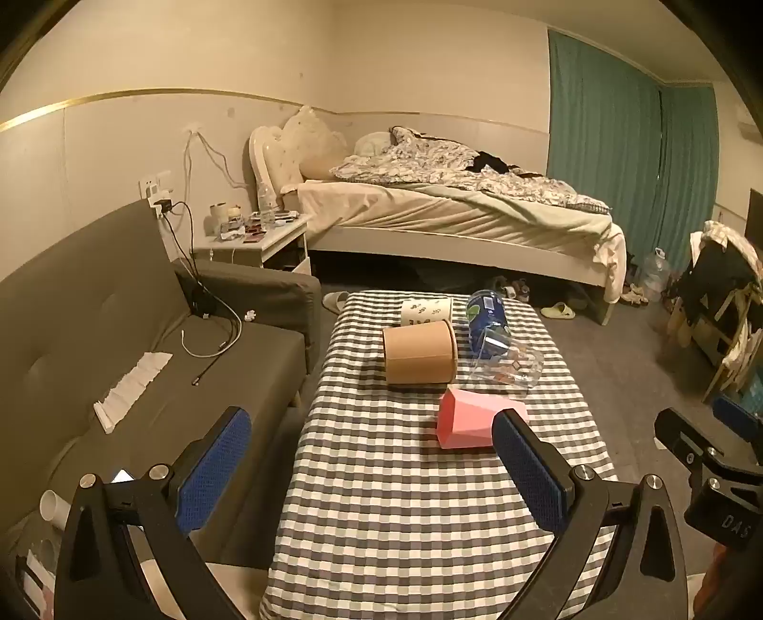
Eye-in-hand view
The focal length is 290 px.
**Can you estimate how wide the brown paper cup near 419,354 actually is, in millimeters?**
89 millimeters

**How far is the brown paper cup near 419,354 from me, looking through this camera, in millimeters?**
350 millimeters

